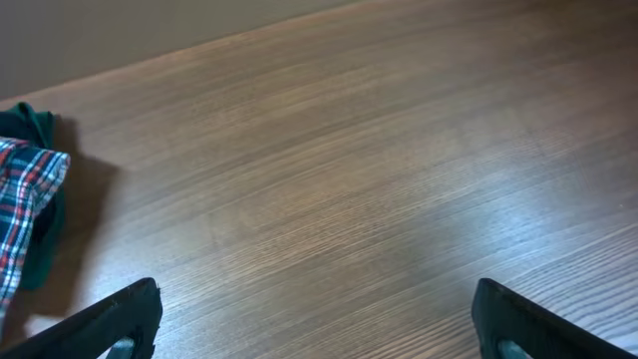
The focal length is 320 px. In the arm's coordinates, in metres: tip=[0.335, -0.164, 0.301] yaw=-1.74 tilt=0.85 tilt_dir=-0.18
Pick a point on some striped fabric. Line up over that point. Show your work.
Striped fabric: at (34, 166)
Where the gripper would land: (313, 308)
Gap right in the image ≈ -0.311 m
Gap up in the image ≈ 0.143 m
Image right, in the arm's axes = (cos(yaw), sin(yaw)) = (cos(-1.74), sin(-1.74)) = (-0.168, -0.986)
Image up, in the arm's axes = (-sin(yaw), cos(yaw)) = (0.986, -0.168)
Move = gap right * image right + gap up * image up = -0.311 * (-0.168, -0.986) + 0.143 * (0.986, -0.168) = (0.193, 0.283) m
Target = tip + move = (0.335, -0.164) + (0.193, 0.283) = (0.528, 0.119) m
Distance to move = sqrt(0.193^2 + 0.283^2) = 0.343 m
Lined up already (within 0.02 m)? 0.343 >= 0.02, so no
